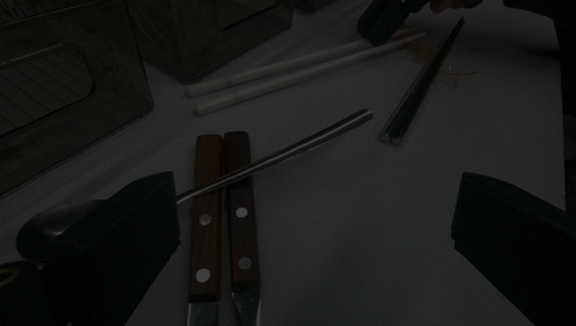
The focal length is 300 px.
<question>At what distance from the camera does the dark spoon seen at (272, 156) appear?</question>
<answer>~16.7 cm</answer>
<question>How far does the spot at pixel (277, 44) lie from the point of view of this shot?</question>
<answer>~28.7 cm</answer>
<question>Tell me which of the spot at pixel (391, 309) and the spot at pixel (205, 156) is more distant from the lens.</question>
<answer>The spot at pixel (205, 156)</answer>
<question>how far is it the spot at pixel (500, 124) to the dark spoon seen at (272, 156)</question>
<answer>~20.4 cm</answer>
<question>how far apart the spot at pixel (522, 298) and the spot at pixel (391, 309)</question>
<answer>~8.2 cm</answer>
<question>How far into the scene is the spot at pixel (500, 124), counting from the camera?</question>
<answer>~24.4 cm</answer>
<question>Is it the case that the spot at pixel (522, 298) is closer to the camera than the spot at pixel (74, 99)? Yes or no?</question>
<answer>Yes</answer>
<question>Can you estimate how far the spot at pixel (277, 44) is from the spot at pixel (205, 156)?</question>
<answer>~16.5 cm</answer>
